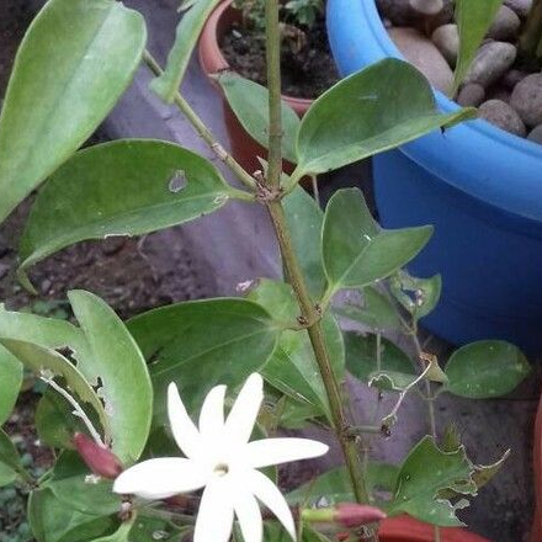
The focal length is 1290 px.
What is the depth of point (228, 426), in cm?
26.5
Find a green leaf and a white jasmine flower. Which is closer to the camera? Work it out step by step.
Green leaf: pixel (121, 196), depth ≈ 29.3 cm
White jasmine flower: pixel (221, 472), depth ≈ 26.5 cm
Depths: 26.5 < 29.3
Closer: white jasmine flower
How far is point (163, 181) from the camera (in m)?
0.29
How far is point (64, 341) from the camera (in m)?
0.29
